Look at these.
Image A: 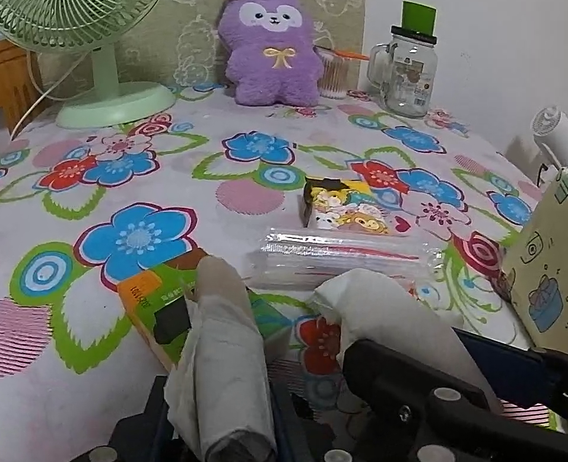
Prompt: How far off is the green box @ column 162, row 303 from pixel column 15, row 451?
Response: around 99 millimeters

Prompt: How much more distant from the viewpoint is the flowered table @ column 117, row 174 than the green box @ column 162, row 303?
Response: around 146 millimeters

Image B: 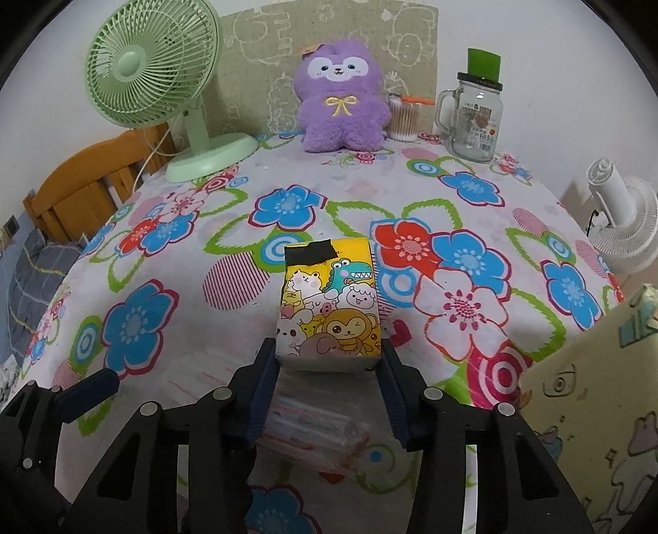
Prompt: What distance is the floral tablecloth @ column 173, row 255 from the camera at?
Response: around 205 millimeters

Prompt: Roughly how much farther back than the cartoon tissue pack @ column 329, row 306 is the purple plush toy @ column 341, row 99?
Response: around 163 millimeters

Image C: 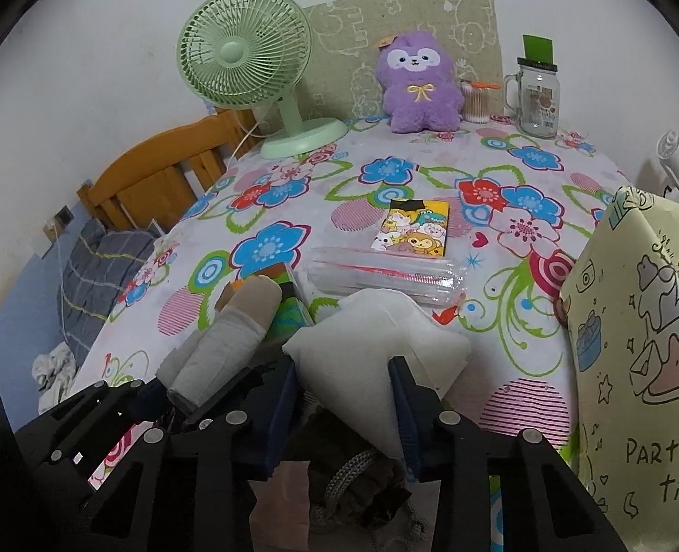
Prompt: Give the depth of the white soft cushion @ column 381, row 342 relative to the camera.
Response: around 117 millimeters

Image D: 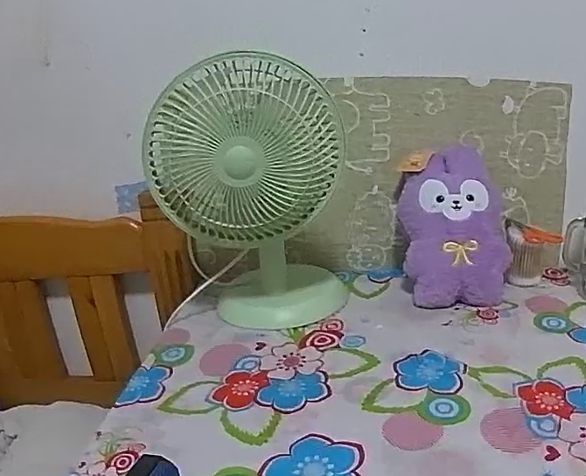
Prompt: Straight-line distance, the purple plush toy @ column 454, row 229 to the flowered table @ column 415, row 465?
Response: around 338 millimeters

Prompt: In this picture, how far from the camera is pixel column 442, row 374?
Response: around 506 millimeters

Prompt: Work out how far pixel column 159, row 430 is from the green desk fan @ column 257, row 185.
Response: around 257 millimeters

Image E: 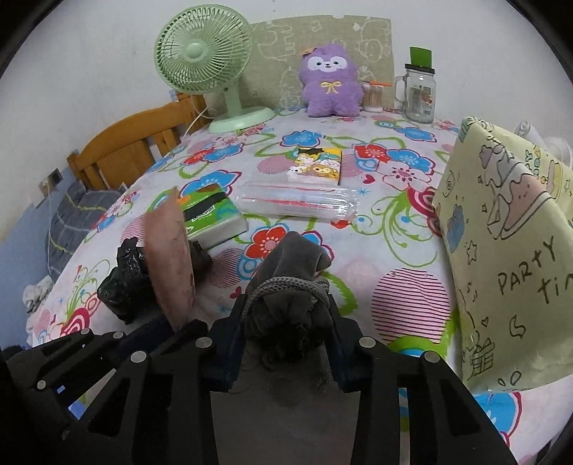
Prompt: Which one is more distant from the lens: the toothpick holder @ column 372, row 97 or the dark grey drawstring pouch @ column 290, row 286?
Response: the toothpick holder

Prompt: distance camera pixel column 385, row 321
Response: around 118 millimeters

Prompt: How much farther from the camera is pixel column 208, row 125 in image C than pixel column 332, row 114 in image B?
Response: 276 millimeters

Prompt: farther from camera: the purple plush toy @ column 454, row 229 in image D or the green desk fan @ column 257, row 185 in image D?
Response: the purple plush toy

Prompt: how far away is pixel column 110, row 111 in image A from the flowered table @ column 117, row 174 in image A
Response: around 166 millimeters

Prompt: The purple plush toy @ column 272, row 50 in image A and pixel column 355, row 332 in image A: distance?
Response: around 442 millimeters

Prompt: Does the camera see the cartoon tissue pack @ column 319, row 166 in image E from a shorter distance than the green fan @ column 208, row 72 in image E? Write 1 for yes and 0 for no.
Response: 1

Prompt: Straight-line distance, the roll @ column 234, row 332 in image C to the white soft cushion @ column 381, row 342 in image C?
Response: around 75 millimeters

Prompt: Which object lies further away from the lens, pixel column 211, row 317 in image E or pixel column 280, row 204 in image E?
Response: pixel column 280, row 204 in image E

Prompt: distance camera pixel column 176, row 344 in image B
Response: around 144 millimeters

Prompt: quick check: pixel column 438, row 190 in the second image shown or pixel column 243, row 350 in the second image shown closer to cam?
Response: pixel column 243, row 350 in the second image shown

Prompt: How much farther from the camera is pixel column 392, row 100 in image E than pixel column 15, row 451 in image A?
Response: 355 millimeters

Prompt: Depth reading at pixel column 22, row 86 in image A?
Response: around 451 millimeters

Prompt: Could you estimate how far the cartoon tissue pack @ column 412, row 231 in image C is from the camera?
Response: around 197 millimeters

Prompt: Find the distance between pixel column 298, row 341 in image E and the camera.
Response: around 85 millimeters

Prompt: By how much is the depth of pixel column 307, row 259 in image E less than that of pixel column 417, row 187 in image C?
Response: 183 millimeters

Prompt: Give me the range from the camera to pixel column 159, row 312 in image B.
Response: around 162 millimeters

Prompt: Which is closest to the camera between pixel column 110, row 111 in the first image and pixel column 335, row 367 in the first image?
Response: pixel column 335, row 367 in the first image

